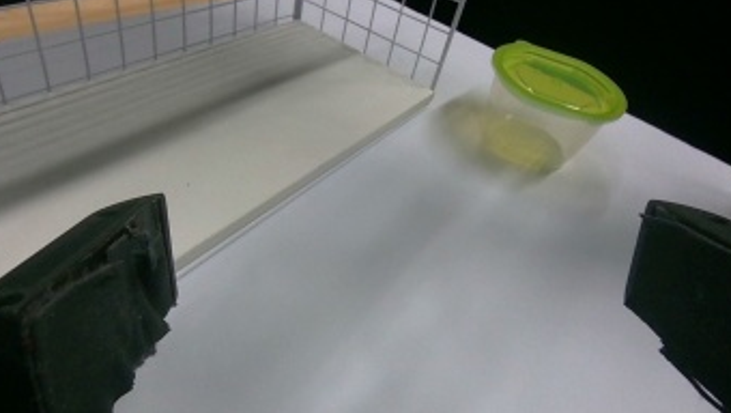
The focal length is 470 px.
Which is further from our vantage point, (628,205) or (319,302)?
(628,205)

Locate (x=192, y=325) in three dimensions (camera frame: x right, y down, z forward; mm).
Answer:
(-78, 54, 209)

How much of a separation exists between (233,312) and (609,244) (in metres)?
0.25

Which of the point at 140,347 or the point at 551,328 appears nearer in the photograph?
the point at 140,347

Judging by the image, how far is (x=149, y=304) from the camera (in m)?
0.08

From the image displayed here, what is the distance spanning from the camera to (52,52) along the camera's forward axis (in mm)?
328

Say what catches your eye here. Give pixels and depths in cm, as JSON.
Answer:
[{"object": "lime green lid", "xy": [551, 102], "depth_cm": 31.9}]

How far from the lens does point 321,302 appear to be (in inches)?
9.22

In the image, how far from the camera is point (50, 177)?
0.765 feet

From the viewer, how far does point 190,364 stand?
7.73 inches

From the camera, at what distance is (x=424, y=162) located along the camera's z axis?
34.0 centimetres

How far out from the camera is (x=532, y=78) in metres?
0.35

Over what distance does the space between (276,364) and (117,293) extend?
14.6 cm

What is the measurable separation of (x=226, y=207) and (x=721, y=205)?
0.40m

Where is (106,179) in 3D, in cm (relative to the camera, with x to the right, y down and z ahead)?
(-13.6, -1.4, 24.1)

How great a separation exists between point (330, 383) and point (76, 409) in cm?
15.3

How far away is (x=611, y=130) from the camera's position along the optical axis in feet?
1.46
